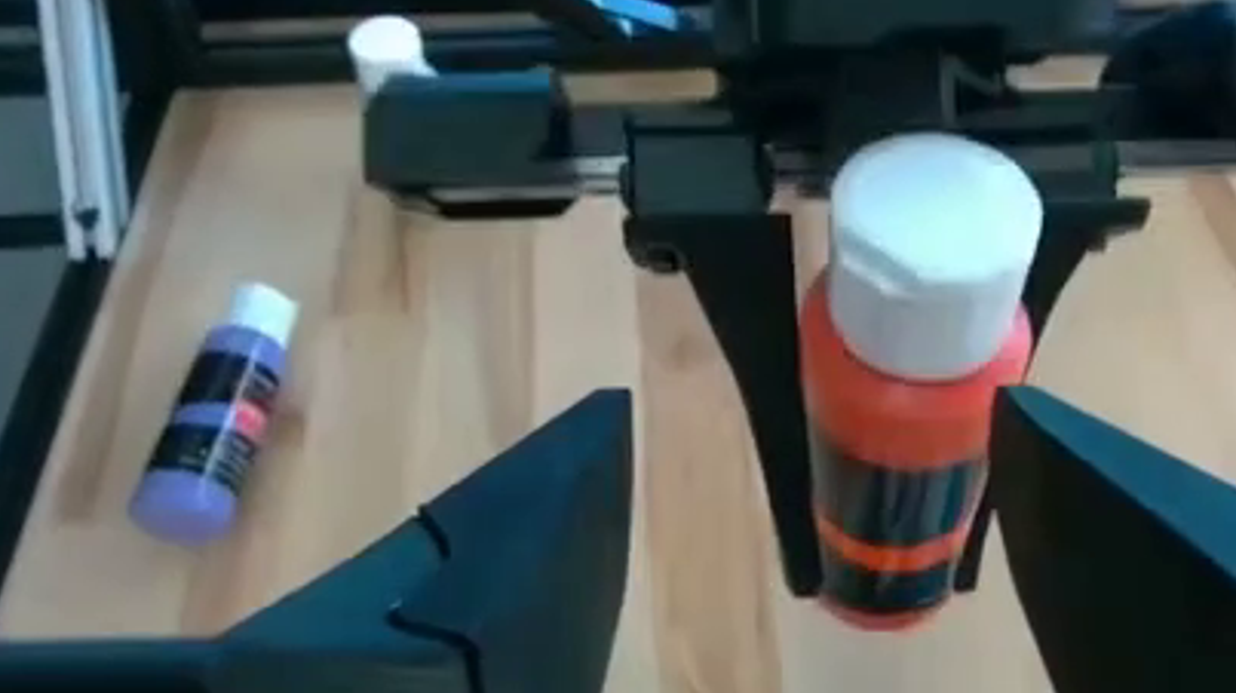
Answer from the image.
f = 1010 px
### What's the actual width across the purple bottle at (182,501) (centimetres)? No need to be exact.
3

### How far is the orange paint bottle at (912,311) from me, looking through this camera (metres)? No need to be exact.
0.13

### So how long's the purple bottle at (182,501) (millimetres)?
102

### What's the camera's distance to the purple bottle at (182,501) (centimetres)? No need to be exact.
35

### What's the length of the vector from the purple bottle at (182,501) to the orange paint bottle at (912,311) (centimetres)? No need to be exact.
32

